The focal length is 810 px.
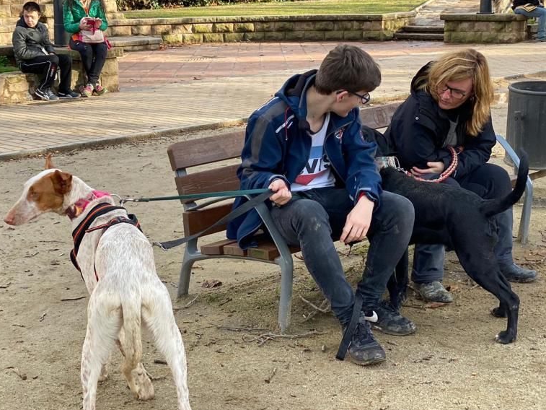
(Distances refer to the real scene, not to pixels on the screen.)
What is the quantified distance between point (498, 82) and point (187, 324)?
8956mm

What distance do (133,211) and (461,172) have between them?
2.84 meters

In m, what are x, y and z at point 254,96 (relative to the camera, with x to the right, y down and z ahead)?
(-0.26, -1.53, 11.33)

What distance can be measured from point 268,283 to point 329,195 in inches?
38.7

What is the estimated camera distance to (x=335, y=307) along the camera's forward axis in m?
3.78

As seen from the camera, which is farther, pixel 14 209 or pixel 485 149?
pixel 485 149

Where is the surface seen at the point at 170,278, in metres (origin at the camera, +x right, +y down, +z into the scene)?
(-0.64, 0.46, 5.03)

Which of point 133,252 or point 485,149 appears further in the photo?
point 485,149

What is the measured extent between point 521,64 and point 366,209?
11013 mm

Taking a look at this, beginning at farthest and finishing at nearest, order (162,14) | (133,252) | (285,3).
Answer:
(285,3)
(162,14)
(133,252)

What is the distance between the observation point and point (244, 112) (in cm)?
999

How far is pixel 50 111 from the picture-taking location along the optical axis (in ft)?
34.2

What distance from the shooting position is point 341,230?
4.10 meters

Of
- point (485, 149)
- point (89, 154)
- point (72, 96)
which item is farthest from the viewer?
point (72, 96)

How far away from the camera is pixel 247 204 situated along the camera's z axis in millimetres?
3907

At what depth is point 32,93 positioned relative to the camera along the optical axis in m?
11.2

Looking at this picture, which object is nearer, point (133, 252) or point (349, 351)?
point (133, 252)

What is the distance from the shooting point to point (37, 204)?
3638 mm

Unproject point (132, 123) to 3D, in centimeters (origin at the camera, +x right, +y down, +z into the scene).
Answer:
(-167, -97, 955)

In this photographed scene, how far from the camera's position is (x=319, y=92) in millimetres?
3865

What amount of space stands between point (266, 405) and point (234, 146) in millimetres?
1745

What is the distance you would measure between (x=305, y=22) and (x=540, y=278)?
52.0ft

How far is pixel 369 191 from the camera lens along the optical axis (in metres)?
3.86
